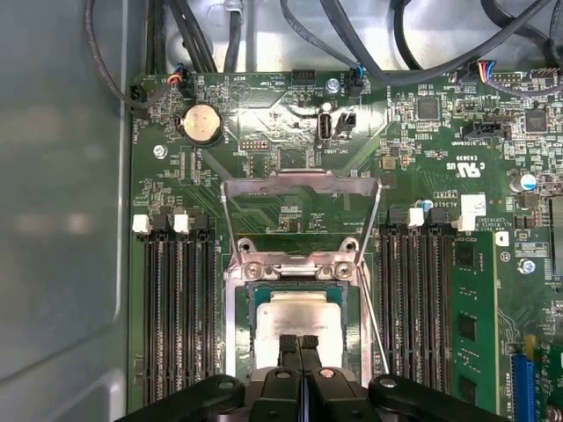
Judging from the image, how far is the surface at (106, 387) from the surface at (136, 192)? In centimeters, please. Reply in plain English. Just about 9.9 cm.
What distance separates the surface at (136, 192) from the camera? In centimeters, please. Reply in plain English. Estimated at 18.9 cm.
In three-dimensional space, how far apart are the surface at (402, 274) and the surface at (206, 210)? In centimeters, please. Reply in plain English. Straight line: 10.9 cm.
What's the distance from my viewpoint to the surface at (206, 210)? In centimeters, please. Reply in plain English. It's about 18.8 cm away.
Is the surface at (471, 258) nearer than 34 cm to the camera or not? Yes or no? yes
